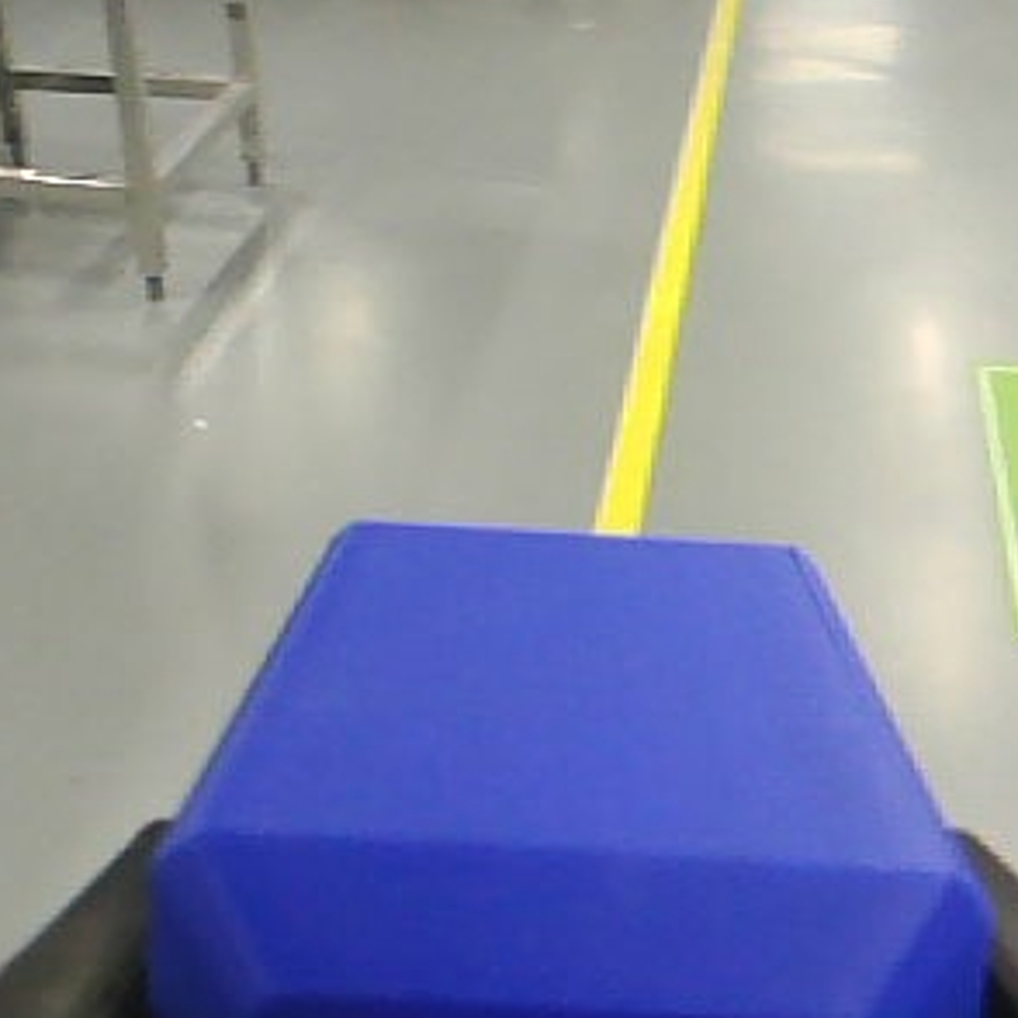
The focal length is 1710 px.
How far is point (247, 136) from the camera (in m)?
3.157
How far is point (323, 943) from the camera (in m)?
0.087
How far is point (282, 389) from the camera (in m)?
2.456
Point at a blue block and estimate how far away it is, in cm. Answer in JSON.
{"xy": [562, 881], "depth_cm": 9.1}
